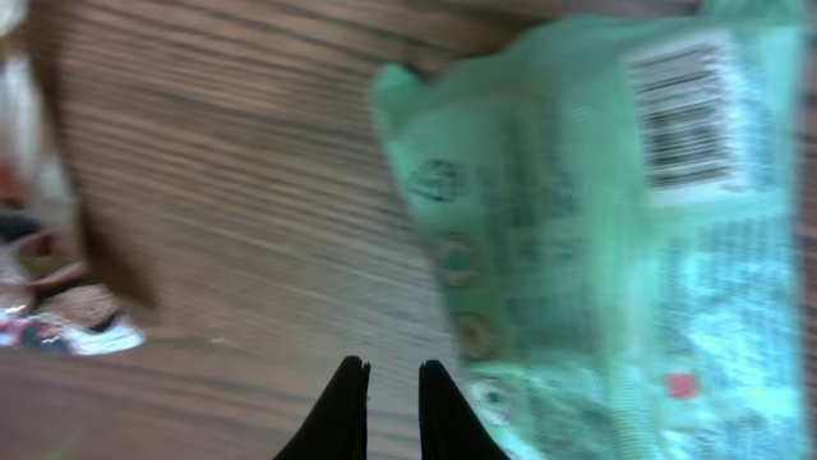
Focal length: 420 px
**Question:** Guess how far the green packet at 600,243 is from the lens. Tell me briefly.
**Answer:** The camera is 8.3 cm from the green packet at 600,243.

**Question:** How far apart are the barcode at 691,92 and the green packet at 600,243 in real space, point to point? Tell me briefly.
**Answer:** The distance is about 3.1 cm.

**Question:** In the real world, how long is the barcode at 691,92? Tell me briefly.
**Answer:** 2.8 cm or so.

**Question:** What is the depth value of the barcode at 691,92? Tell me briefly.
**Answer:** Roughly 7.2 cm.

